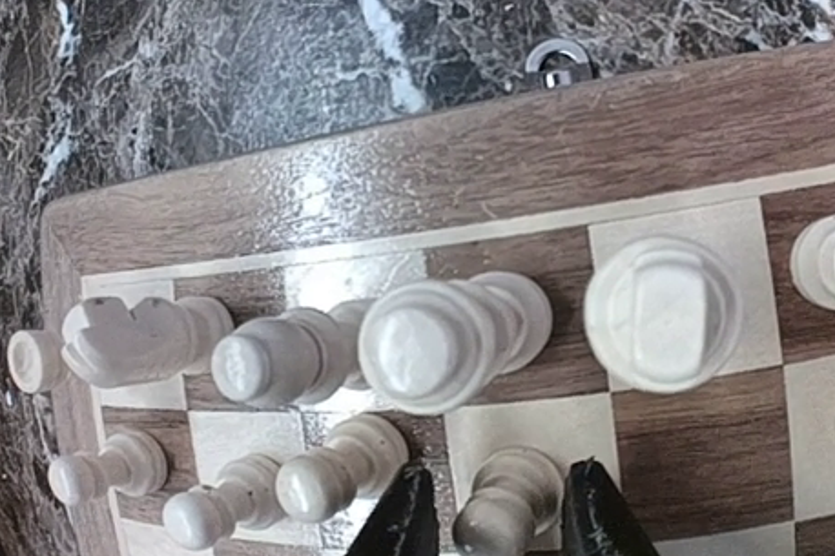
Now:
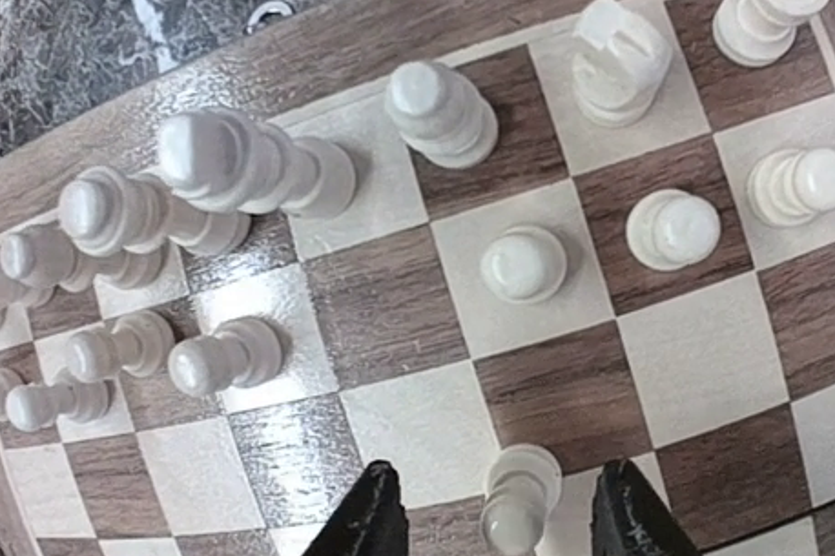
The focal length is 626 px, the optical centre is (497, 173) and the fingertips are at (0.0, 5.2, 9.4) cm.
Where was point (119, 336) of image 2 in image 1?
[345, 454]
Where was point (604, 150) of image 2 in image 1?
out of view
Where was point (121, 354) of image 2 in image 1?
[353, 478]
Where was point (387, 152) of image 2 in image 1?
[747, 273]
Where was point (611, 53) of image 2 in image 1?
out of view
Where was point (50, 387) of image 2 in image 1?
[220, 488]
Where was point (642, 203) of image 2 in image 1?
out of view
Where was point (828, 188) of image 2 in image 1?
out of view
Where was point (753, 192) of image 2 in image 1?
out of view
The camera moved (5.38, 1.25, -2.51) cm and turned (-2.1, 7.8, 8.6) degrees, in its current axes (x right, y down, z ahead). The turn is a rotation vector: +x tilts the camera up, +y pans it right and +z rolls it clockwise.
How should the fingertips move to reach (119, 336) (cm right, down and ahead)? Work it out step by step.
In image 1: (345, 454)
Lens distortion: too large to triangulate
Depth by eye ≈ 11.9 cm
Right of the camera ≈ -8.4 cm
Down from the camera ≈ 3.6 cm
Offset = (right, down, depth) - fingertips = (-8.4, 3.6, 11.9) - (0.0, 5.2, 9.4) = (-8.4, -1.6, 2.5) cm
Is that point where the fingertips would close? no
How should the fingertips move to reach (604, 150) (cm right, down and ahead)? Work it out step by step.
In image 1: out of view, so can't triangulate
Depth by eye ≈ 12.6 cm
Right of the camera = (x - centre x) · depth / focal length = (604 - 497) · 12.6 / 626 = 2.2 cm
Down from the camera = (y - centre y) · depth / focal length = (150 - 173) · 12.6 / 626 = -0.5 cm
Offset = (right, down, depth) - fingertips = (2.2, -0.5, 12.6) - (0.0, 5.2, 9.4) = (2.2, -5.7, 3.2) cm
Is that point where the fingertips would close? no
